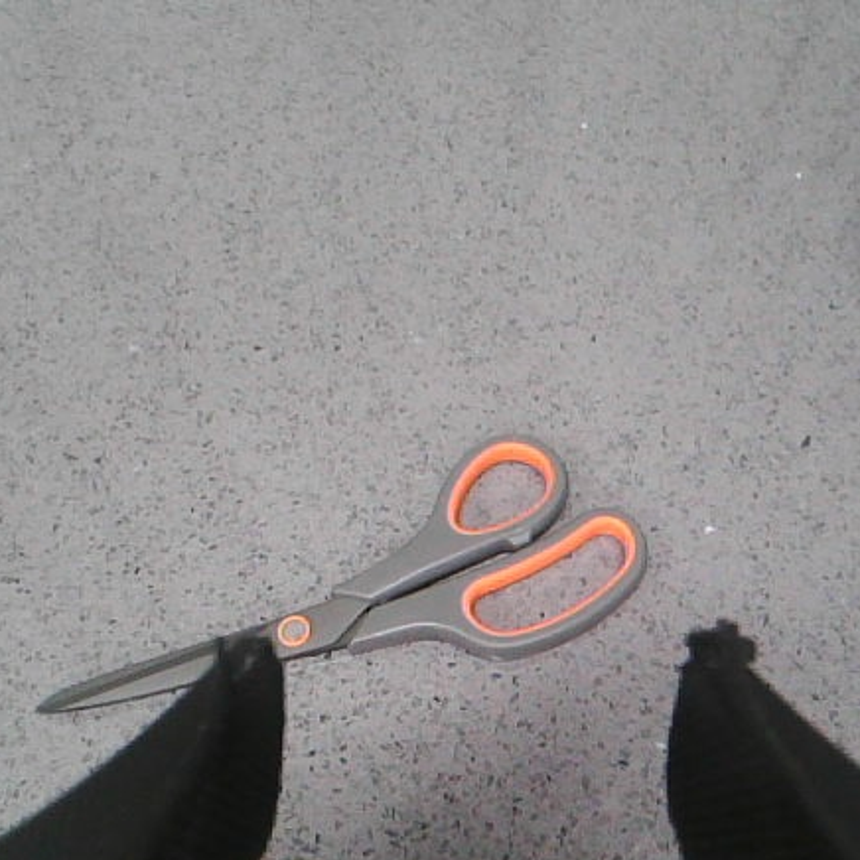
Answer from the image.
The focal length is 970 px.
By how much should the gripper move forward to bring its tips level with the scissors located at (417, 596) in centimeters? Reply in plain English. The along-axis distance from the fingertips to the scissors located at (417, 596) works out to 18.5 centimeters.
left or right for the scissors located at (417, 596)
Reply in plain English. The lateral correction needed for the scissors located at (417, 596) is to the left.
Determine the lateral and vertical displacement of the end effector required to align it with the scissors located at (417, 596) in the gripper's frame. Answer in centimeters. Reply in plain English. To line the gripper up with the scissors located at (417, 596) in its own frame, it should move 1.9 centimeters left and 9.1 centimeters down.
